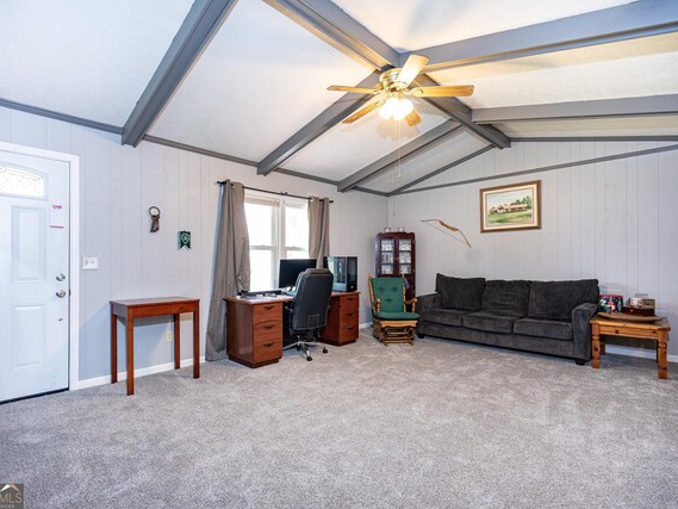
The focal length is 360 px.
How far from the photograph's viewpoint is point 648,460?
7.12 ft

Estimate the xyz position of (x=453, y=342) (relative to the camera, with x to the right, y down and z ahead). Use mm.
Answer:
(1619, 1253, 5165)

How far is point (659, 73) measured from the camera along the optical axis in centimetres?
299

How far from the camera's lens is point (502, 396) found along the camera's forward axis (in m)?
3.16

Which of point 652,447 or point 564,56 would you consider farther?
point 564,56

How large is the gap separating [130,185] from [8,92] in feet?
3.70

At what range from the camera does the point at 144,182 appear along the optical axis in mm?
3740

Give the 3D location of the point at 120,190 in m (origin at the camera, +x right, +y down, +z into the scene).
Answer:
(-2.19, -0.65, 3.56)

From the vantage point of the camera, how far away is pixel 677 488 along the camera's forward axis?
1.93m

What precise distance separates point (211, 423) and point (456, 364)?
2.72 meters

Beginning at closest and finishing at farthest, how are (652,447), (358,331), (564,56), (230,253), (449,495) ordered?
(449,495) → (652,447) → (564,56) → (230,253) → (358,331)

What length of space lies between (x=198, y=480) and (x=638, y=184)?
5425 millimetres

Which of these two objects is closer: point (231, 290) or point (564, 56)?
point (564, 56)

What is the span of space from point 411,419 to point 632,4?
3093 mm

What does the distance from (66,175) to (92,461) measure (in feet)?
8.19

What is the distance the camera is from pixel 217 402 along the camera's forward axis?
3.00 meters

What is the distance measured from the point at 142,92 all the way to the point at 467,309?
481cm

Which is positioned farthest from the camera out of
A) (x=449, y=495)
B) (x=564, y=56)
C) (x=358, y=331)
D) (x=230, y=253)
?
(x=358, y=331)

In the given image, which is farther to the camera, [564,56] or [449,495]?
[564,56]

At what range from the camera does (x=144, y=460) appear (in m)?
2.11

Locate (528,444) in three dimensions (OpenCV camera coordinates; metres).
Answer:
(1.22, 1.22, 2.36)

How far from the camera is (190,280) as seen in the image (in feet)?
13.5

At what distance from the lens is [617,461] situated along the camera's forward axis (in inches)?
85.1
